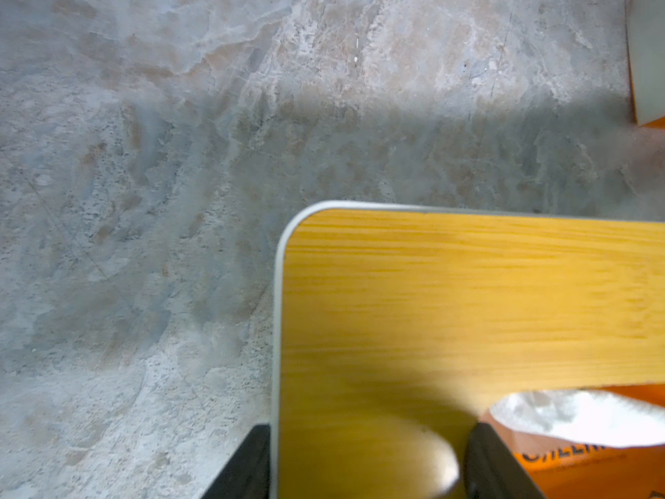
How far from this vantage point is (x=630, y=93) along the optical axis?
21.0cm

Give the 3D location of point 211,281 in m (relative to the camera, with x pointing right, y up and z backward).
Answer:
(-0.057, -0.015, -0.172)

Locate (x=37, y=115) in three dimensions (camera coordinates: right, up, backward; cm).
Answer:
(-12.7, 5.5, -16.4)

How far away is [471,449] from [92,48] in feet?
0.699

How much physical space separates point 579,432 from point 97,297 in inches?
7.72

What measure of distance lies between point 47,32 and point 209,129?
0.247 feet

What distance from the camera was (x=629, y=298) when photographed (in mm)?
99

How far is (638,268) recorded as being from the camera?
100 mm

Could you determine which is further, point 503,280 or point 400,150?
point 400,150

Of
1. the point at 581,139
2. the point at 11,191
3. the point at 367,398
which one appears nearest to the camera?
the point at 367,398

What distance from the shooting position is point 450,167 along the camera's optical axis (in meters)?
0.191

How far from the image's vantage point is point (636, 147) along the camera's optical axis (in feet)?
0.688

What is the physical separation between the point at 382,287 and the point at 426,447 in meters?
0.039

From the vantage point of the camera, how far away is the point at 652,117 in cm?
19.7

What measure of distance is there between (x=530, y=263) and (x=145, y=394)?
170mm

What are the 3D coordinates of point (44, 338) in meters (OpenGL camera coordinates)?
(-0.123, -0.036, -0.162)

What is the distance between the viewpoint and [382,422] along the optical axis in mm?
83

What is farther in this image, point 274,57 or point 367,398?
point 274,57

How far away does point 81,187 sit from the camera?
166 millimetres

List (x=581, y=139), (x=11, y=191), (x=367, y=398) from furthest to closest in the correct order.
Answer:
(x=581, y=139), (x=11, y=191), (x=367, y=398)

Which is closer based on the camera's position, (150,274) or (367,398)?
(367,398)

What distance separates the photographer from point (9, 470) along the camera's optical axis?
15.8 centimetres

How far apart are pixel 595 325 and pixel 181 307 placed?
0.551 ft
